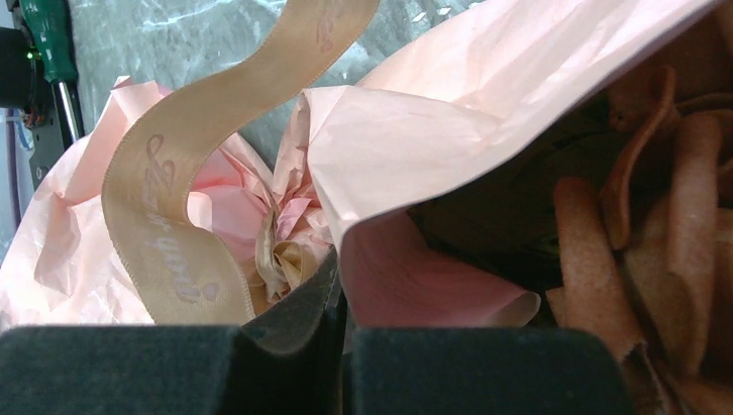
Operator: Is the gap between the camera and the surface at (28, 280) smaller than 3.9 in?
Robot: no
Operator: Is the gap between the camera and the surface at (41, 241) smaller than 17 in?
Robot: yes
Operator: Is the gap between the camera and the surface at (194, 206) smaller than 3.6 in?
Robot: no
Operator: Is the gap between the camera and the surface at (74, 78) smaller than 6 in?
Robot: no
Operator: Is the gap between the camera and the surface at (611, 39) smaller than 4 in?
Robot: yes
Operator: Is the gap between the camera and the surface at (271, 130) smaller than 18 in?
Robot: yes
